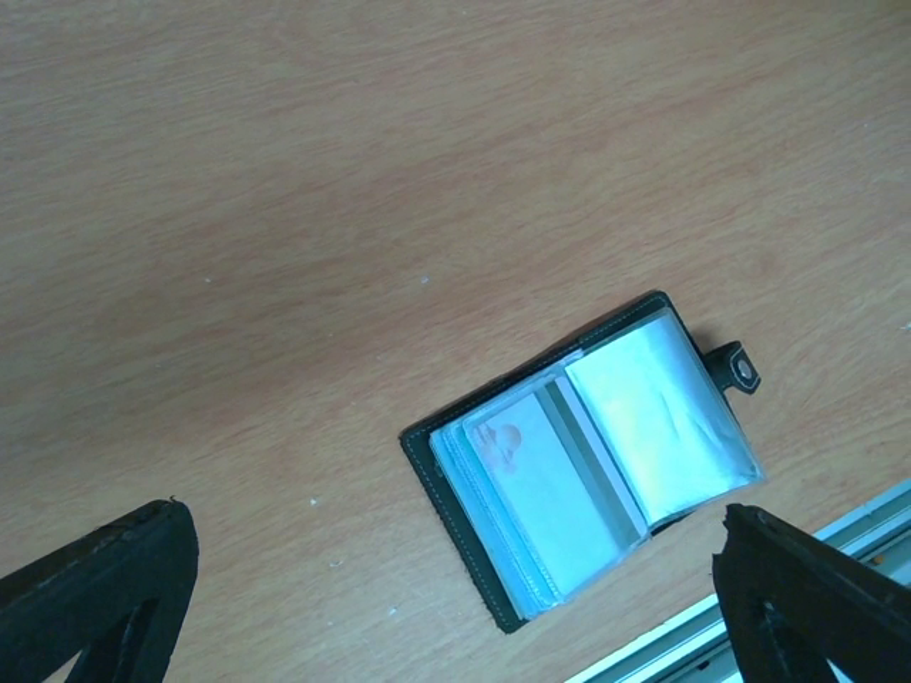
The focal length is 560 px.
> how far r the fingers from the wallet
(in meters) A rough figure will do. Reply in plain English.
0.18 meters away.
